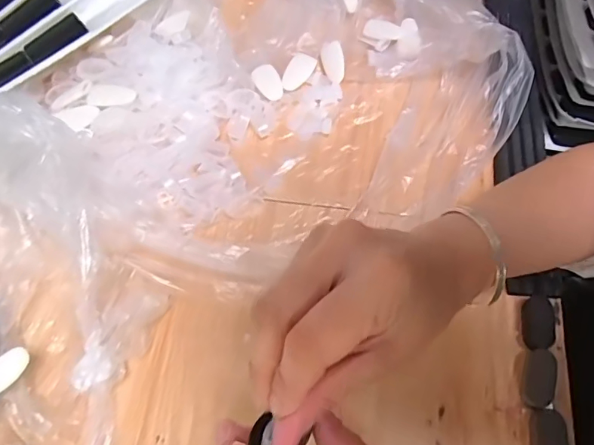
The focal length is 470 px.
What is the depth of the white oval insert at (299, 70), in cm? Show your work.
Opposite edges: (307, 55), (288, 91)
Physical size ≈ 4.0 cm
Size in the image = √((307 - 288)² + (91 - 55)²) = 41 px
Depth = focal length × physical size / size in the image = 470 × 4.0 / 41 = 45.9 cm
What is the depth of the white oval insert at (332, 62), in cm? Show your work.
Opposite edges: (329, 42), (338, 84)
Physical size ≈ 4.2 cm
Size in the image = √((338 - 329)² + (84 - 42)²) = 43 px
Depth = focal length × physical size / size in the image = 470 × 4.2 / 43 = 45.9 cm
